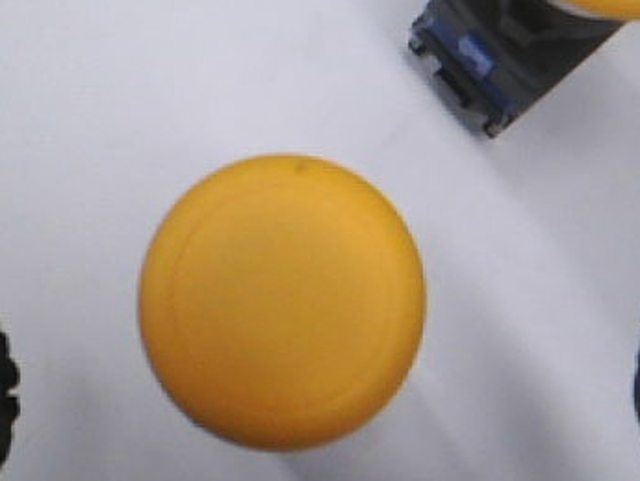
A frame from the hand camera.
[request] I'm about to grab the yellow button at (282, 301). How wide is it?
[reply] 0.038 m
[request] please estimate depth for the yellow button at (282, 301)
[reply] 0.119 m
